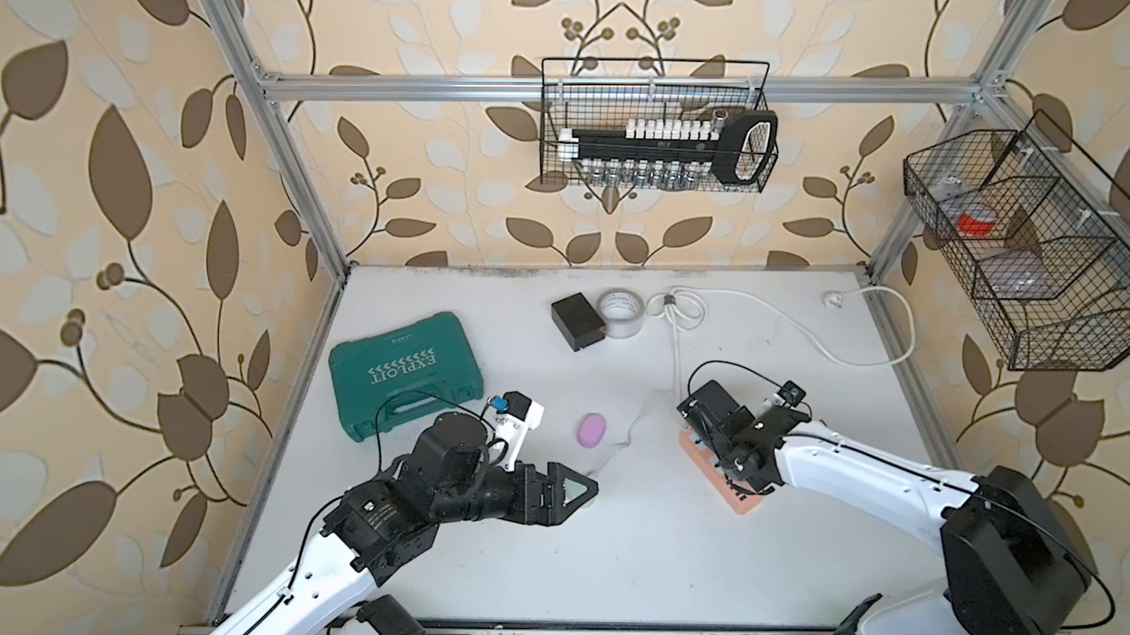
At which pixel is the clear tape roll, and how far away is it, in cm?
(622, 310), 114.8 cm
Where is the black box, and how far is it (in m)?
(582, 326), 1.079 m
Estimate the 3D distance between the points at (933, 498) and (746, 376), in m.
0.298
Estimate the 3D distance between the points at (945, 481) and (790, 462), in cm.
14.4
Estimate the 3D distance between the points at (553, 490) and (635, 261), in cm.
73.8
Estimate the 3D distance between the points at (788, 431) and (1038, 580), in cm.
23.1
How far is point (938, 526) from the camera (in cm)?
45.9
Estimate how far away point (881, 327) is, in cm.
114.3
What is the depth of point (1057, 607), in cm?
44.5
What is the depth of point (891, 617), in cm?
59.4
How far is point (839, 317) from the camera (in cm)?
114.1
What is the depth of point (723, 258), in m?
1.242
